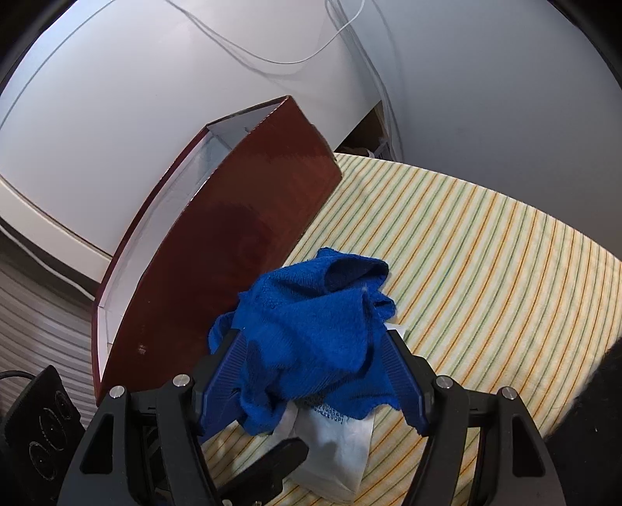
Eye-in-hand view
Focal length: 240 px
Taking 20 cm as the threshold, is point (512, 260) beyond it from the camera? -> no
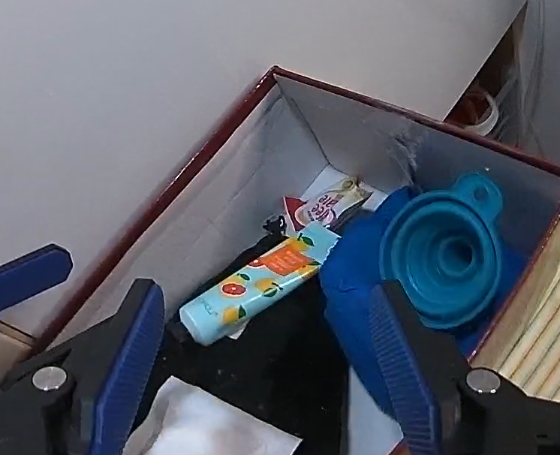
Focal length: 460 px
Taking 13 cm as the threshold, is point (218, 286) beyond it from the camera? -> yes
